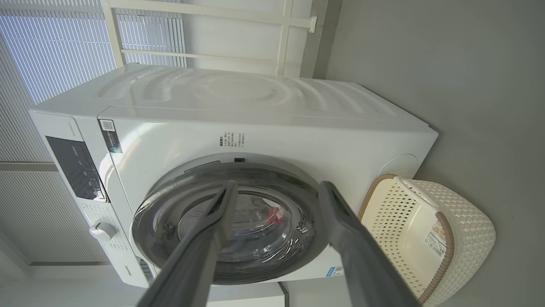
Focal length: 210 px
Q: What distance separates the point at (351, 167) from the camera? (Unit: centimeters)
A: 47.0 cm
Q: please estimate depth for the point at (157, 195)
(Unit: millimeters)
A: 387 mm
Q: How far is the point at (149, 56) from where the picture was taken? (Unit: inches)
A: 44.7 in
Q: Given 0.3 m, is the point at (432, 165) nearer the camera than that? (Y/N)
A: N
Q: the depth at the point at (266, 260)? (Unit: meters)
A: 0.650 m
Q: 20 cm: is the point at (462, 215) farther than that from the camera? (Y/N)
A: Y
